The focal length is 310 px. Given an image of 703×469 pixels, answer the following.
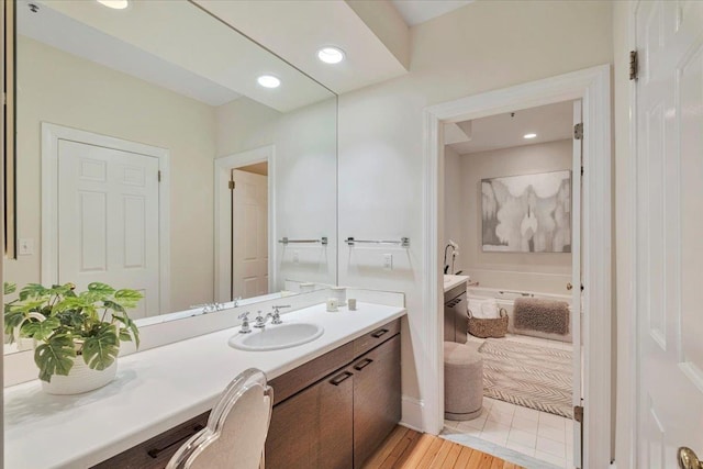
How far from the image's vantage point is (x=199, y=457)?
2.14ft

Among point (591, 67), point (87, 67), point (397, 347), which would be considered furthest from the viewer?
point (397, 347)

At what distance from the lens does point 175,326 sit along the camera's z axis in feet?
4.93

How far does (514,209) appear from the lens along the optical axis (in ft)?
14.9

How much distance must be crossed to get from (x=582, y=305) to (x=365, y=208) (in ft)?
4.69

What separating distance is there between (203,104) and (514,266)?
4.47 metres

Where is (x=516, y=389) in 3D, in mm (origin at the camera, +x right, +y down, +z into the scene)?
(1393, 1305, 2639)

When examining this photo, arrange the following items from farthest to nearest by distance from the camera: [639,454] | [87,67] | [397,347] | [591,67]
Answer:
[397,347] > [591,67] > [87,67] > [639,454]

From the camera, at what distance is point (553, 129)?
3.85m

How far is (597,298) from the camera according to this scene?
1560 millimetres

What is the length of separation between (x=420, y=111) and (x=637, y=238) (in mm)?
1406

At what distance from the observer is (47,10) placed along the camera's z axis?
1.24m

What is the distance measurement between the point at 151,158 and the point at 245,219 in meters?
0.65

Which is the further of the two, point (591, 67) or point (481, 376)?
point (481, 376)

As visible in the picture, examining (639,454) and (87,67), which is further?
(87,67)

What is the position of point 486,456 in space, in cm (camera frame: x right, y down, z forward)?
(79, 131, 185)

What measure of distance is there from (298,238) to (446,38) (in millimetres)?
1698

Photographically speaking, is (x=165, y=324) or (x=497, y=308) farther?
(x=497, y=308)

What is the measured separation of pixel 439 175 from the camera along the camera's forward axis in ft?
6.68

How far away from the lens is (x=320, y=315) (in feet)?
6.70

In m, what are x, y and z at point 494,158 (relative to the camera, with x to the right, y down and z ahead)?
(2.18, -1.16, 4.77)

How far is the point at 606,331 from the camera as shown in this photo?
154cm

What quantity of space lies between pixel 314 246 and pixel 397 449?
1.46 m
